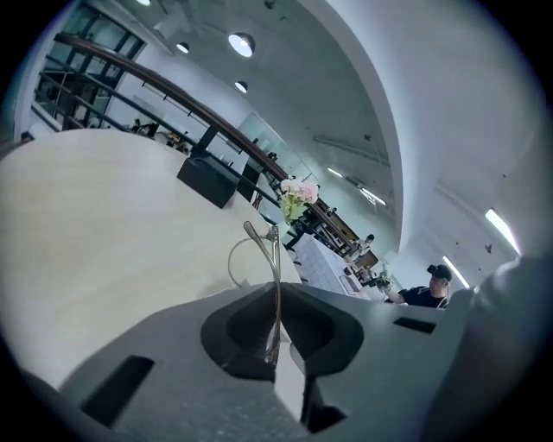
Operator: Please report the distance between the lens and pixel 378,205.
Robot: 435.0 cm
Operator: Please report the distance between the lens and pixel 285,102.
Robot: 387.4 cm
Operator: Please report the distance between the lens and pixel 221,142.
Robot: 477.3 cm
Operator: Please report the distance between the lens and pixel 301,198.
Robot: 45.4 cm
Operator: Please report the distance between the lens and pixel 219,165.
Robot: 55.8 cm
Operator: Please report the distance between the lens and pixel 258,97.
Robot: 372.2 cm
